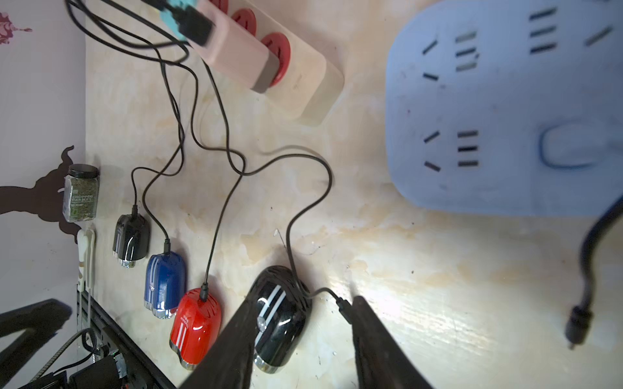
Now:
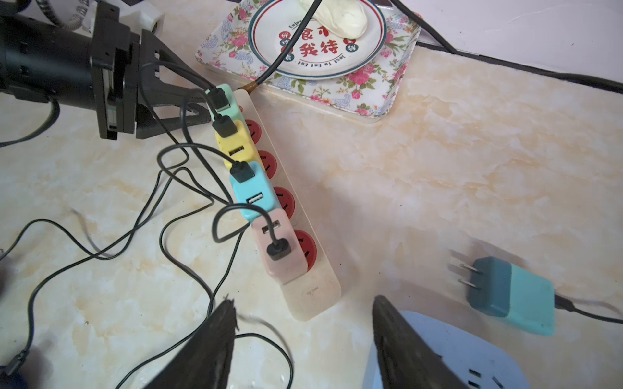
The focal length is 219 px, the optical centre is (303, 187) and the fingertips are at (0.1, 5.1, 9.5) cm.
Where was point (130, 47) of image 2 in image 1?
out of view
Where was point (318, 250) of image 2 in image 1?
[290, 39]
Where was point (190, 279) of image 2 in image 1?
[224, 153]
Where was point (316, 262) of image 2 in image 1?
[292, 52]
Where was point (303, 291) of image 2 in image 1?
[290, 89]
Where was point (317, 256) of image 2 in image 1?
[291, 46]
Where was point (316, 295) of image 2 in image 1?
[302, 83]
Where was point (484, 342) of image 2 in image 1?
out of view
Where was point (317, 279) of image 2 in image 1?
[299, 67]
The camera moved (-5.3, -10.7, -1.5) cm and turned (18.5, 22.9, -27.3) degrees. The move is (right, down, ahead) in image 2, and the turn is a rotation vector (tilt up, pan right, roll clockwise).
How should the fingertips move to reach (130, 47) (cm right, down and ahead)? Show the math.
In image 1: out of view, so can't triangulate
Estimated depth ≈ 18.7 cm
Right of the camera ≈ -14.9 cm
Down from the camera ≈ -11.2 cm
From the fingertips = (right, down, depth) - fingertips = (-14.9, -11.2, 18.7) - (0.1, 5.1, 9.5) = (-15.0, -16.3, 9.2) cm
Between the fingers? no
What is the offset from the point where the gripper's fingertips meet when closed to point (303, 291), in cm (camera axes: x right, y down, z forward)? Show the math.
In image 1: (290, 89)
Lens distortion: small, but non-square pixels can throw off triangulation
Estimated depth ≈ 17.8 cm
Right of the camera ≈ 0.0 cm
Down from the camera ≈ 7.9 cm
From the fingertips = (right, down, depth) - fingertips = (0.0, 7.9, 17.8) - (0.1, 5.1, 9.5) = (-0.1, 2.8, 8.3) cm
Between the fingers? no
